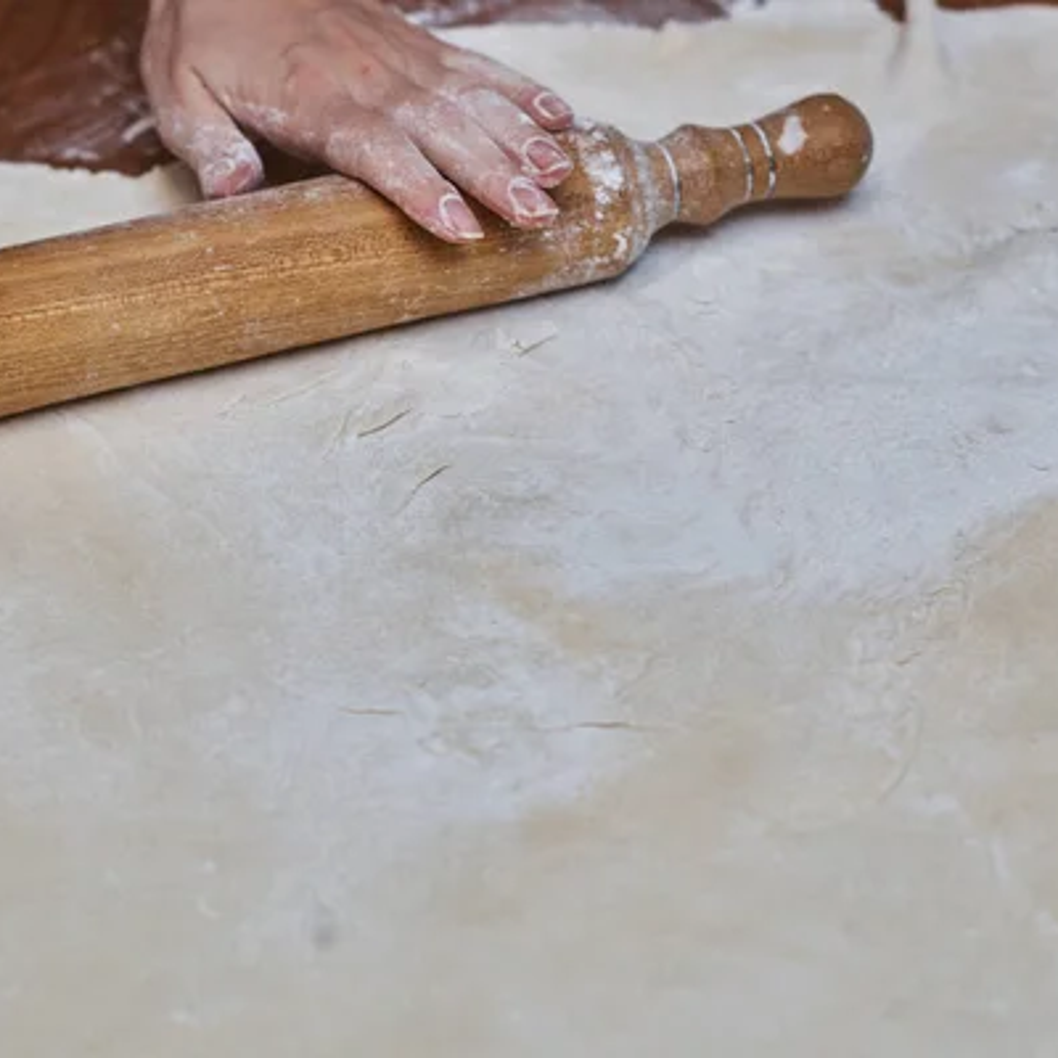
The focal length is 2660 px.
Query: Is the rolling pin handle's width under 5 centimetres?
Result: yep
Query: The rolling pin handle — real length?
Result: 8.0 centimetres
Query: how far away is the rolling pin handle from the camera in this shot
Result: 107.2 centimetres
